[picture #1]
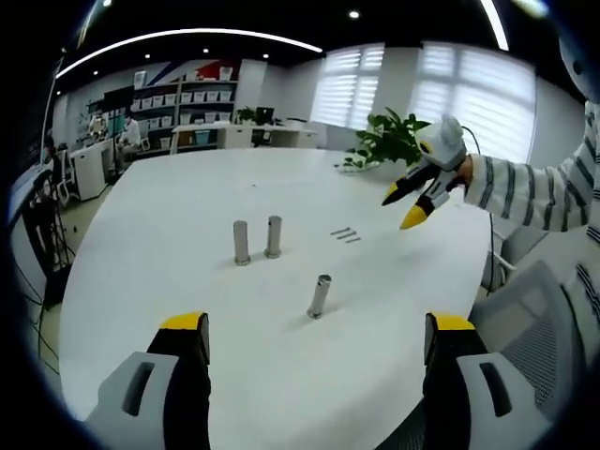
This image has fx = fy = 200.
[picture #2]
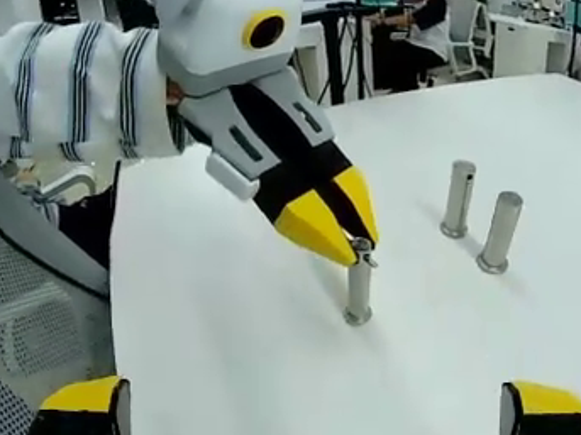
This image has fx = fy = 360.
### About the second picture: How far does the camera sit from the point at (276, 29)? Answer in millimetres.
174 millimetres

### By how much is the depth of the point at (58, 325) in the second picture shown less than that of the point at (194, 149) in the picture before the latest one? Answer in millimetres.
3681 millimetres

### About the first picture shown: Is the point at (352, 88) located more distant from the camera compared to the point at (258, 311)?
yes

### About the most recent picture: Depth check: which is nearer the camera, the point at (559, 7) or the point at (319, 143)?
the point at (319, 143)

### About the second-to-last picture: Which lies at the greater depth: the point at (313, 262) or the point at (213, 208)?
the point at (213, 208)

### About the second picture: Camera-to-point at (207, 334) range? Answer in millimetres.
238 millimetres

